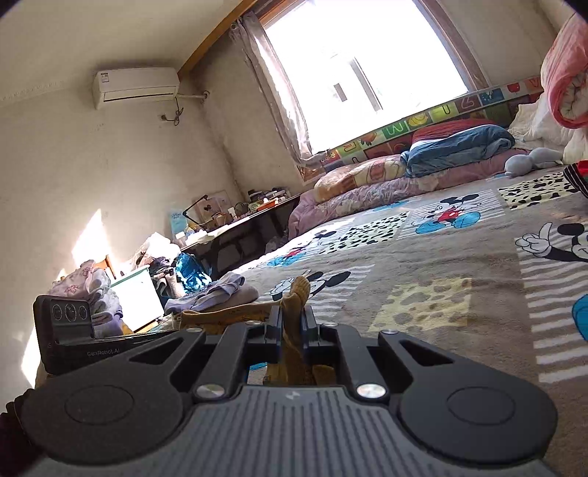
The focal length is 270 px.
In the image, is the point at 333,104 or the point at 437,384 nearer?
the point at 437,384

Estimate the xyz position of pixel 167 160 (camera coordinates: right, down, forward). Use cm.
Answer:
(-104.0, -73.7, 207.8)

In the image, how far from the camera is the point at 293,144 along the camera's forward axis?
1845mm

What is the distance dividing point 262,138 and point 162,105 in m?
1.035

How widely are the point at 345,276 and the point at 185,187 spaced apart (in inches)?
77.38

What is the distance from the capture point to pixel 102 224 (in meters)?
1.594

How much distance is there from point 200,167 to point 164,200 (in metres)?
0.509

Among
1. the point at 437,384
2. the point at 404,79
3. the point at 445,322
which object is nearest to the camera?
the point at 437,384

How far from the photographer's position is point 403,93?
1.516 meters

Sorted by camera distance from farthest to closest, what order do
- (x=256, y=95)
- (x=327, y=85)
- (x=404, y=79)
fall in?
(x=256, y=95)
(x=327, y=85)
(x=404, y=79)

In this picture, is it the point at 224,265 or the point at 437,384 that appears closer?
the point at 437,384

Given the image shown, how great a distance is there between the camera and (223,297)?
0.654m

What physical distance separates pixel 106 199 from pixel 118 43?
127.7 centimetres

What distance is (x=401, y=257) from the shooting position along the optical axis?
0.533 metres

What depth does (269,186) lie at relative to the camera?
7.778 ft

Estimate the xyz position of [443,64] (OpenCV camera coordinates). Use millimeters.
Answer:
(998, -1188, 1274)

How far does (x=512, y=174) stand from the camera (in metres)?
0.709

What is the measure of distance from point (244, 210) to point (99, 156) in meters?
1.307

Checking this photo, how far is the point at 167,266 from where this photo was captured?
5.023 ft

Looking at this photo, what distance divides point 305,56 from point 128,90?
1452 mm

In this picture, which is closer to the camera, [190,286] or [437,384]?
[437,384]

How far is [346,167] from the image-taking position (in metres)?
1.681

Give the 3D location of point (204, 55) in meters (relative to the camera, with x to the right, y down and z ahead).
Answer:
(-0.863, -1.938, 2.170)
